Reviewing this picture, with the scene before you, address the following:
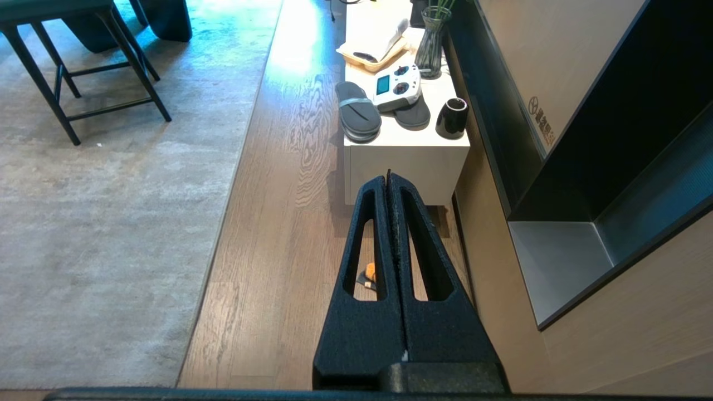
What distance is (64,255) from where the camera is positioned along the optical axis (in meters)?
1.29

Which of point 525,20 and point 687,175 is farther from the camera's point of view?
point 525,20

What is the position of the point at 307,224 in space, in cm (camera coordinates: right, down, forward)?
(-18.2, 9.0, 138.9)

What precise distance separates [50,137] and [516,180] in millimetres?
2004

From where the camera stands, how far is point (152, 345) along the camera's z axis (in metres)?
1.10

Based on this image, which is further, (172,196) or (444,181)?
(172,196)

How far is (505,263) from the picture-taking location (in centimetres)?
96.3

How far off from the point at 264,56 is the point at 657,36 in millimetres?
1937

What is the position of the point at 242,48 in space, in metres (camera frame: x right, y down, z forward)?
(-0.676, -0.926, 2.143)

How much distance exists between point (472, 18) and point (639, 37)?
753 millimetres

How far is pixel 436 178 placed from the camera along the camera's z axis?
1205mm

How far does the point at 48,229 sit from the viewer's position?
4.426 feet

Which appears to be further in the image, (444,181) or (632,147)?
(444,181)

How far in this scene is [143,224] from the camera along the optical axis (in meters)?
1.37

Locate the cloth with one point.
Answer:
[369, 275]

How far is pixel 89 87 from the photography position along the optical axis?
6.197 ft

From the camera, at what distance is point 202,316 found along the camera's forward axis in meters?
1.16

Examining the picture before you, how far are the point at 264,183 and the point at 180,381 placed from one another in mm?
775
